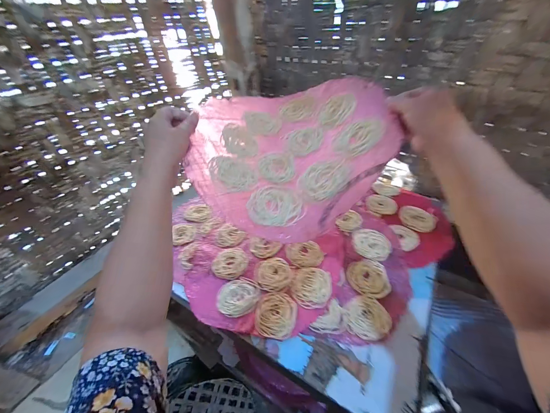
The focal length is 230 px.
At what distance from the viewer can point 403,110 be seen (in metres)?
0.310

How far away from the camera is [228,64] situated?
835mm

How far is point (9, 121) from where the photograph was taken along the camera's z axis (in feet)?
1.611

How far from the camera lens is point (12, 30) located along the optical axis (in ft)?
1.515

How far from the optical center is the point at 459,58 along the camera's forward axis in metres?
0.567

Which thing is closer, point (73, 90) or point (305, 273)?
point (305, 273)

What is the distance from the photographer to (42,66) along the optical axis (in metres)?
0.512

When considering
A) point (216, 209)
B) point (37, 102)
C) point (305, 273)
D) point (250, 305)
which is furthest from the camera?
point (37, 102)

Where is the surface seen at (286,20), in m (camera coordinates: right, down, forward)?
(0.038, -0.582, 0.726)

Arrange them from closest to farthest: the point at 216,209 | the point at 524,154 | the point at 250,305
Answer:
the point at 216,209, the point at 250,305, the point at 524,154

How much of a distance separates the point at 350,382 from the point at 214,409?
93.2cm

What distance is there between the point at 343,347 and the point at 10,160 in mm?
781

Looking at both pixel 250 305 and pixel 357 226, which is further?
pixel 357 226

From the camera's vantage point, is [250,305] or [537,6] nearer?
[250,305]

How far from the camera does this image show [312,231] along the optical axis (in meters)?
0.318

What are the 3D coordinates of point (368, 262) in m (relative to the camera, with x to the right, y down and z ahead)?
(0.191, 0.115, 0.473)

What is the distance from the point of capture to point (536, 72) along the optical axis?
51.3 centimetres

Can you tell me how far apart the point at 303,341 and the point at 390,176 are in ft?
2.470

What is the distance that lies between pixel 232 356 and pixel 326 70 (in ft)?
2.918

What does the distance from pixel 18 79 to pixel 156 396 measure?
675mm

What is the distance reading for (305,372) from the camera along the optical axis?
13.55 inches

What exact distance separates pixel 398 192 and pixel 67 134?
2.855ft

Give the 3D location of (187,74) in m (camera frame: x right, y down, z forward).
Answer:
(-0.296, -0.447, 0.782)
